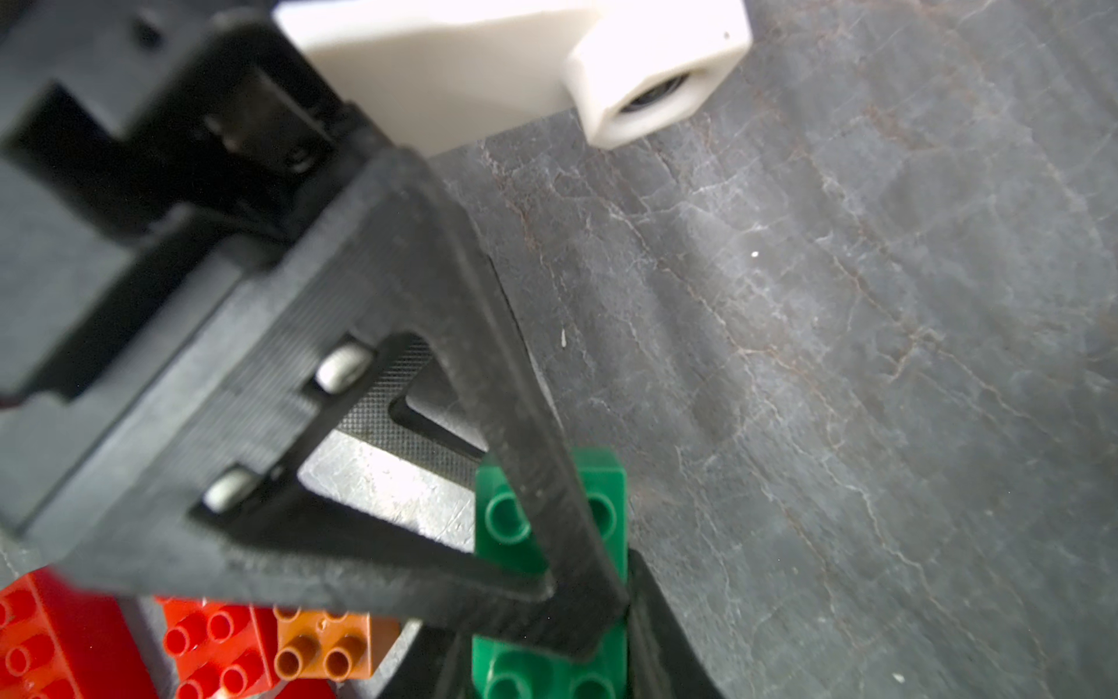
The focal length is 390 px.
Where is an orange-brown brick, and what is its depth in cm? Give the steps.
Pixel: (335, 646)
Opposite edges: (277, 643), (387, 651)
Size in the image = √((387 − 277)² + (651 − 643)²) = 110 px
Physical size ≈ 3.5 cm
Depth = focal length × physical size / size in the image = 390 × 3.5 / 110 = 12.4 cm
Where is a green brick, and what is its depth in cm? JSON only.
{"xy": [514, 673], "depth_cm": 7.5}
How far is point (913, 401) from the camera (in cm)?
13.1
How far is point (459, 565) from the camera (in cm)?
6.9
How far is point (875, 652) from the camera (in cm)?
12.8
